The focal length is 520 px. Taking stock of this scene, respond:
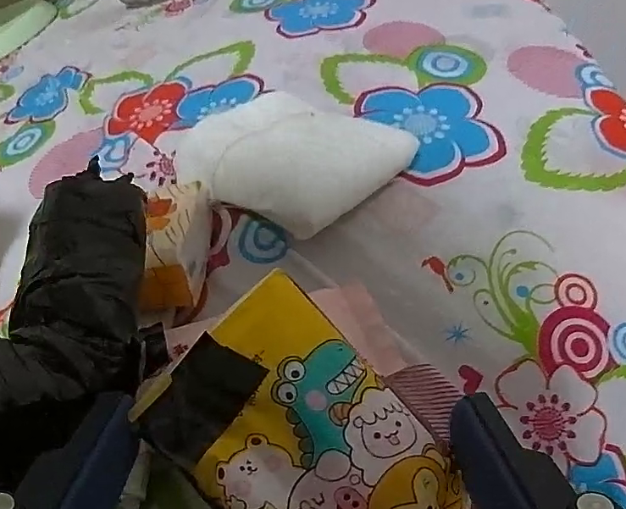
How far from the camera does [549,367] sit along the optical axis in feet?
0.520

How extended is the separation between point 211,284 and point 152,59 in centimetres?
23.1

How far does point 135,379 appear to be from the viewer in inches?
4.79

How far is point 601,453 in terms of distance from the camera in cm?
13.6

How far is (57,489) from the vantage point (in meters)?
0.075

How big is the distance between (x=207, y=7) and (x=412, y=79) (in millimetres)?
228

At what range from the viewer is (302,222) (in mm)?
198

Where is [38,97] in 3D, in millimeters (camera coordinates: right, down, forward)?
(-214, -124, 356)

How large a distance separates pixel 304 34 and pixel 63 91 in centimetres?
18.5

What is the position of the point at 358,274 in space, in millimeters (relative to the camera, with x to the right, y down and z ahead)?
(17, 8, 196)

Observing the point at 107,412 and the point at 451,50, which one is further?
the point at 451,50

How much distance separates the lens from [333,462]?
0.342ft

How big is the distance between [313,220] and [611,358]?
12.0 centimetres

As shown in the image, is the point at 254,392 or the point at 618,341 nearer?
the point at 254,392

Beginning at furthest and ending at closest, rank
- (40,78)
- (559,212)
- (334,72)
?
1. (40,78)
2. (334,72)
3. (559,212)

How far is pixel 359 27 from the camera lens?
1.097 ft

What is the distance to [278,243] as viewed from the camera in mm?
213
